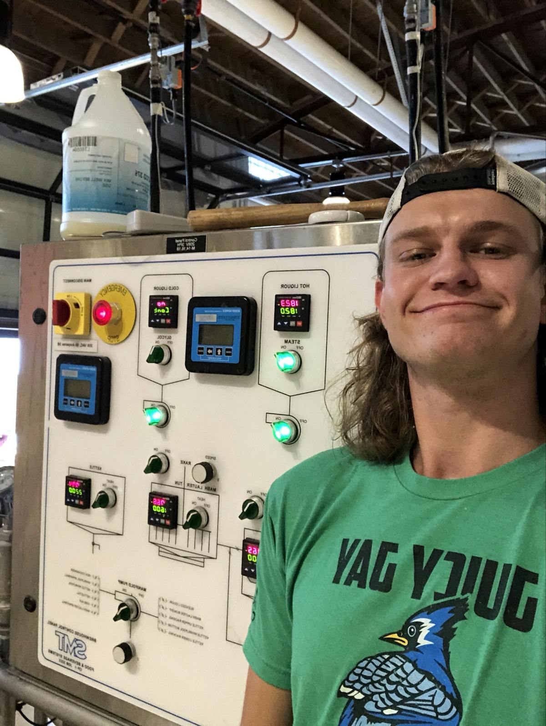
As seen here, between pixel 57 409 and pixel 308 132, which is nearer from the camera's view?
pixel 57 409

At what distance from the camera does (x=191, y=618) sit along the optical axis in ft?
3.67

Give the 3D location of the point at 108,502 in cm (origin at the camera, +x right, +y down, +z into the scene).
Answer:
(-36, 30, 121)

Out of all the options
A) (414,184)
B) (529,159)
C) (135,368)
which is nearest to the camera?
(414,184)

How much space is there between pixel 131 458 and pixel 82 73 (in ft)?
7.14

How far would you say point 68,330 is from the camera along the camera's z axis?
1.28m

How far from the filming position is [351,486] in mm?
818

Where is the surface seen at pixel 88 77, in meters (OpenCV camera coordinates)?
(-0.82, -1.27, 2.50)

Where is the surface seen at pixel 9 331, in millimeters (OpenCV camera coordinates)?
(-2071, -247, 4414)

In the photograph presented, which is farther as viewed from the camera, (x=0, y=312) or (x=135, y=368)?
(x=0, y=312)

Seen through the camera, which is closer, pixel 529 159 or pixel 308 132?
pixel 529 159

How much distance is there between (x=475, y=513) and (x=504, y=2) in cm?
307

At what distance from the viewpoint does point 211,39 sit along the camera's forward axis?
3.21 metres

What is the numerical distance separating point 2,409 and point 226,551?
386 cm

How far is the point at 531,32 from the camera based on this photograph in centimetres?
311

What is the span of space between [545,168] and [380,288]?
2.76 metres

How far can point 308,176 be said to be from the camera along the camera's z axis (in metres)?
4.07

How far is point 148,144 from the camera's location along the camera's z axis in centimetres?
139

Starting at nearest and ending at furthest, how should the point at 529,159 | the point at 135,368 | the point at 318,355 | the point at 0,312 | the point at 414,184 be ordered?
the point at 414,184
the point at 318,355
the point at 135,368
the point at 529,159
the point at 0,312

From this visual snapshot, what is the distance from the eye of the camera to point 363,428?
0.87 m

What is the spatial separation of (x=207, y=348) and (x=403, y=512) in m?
0.51

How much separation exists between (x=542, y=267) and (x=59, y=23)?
11.3 ft

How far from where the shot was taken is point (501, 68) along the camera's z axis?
3.52 metres
